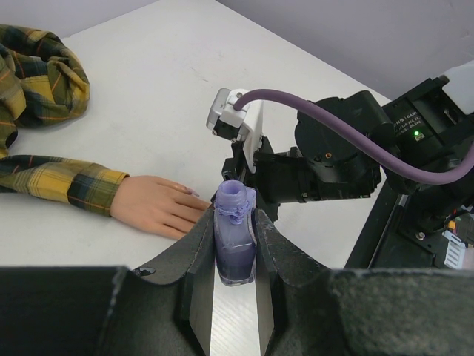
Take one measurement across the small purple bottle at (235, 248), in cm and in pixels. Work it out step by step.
Real size ~ 4.7 cm
Opposite edges: (235, 180), (235, 285)
Apparent size = 285 - 180 = 105 px
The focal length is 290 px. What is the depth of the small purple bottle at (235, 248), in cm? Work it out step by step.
Distance from the camera = focal length * real size / apparent size = 290 * 4.7 / 105 = 13.0 cm
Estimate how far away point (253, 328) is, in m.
0.371
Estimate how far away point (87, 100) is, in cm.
49.3
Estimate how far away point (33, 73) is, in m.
0.451
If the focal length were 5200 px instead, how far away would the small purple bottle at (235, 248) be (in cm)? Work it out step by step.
Distance from the camera = focal length * real size / apparent size = 5200 * 4.7 / 105 = 232.8 cm
